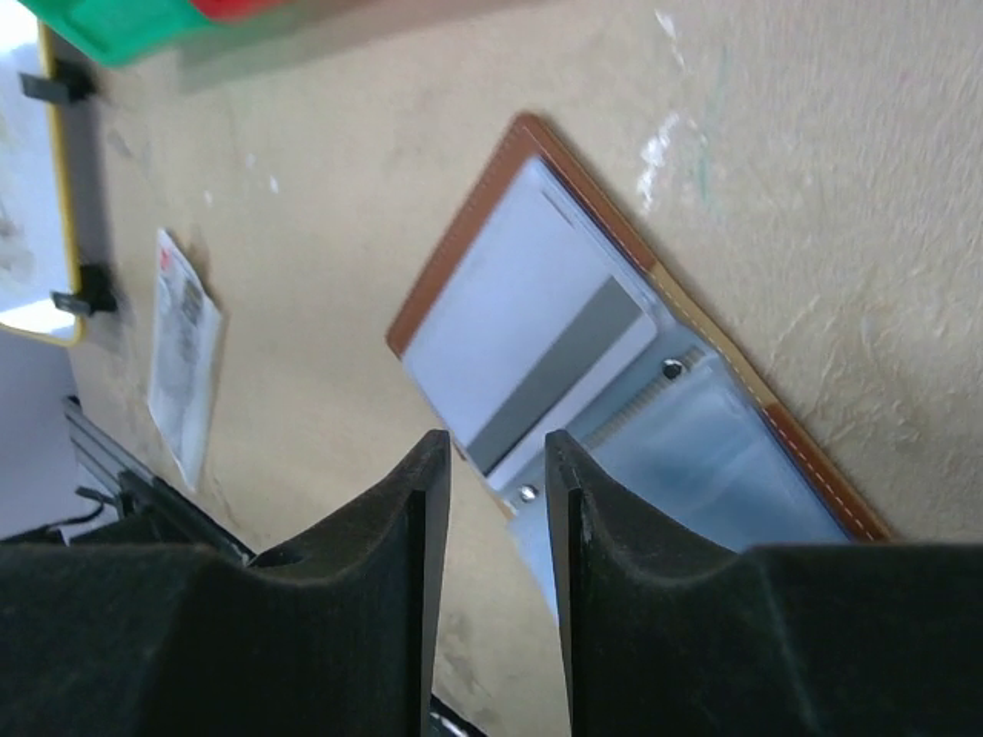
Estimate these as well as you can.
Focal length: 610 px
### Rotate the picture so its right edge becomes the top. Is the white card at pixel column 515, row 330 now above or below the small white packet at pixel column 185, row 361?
above

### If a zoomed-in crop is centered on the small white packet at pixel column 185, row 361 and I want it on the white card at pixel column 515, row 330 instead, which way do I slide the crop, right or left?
right

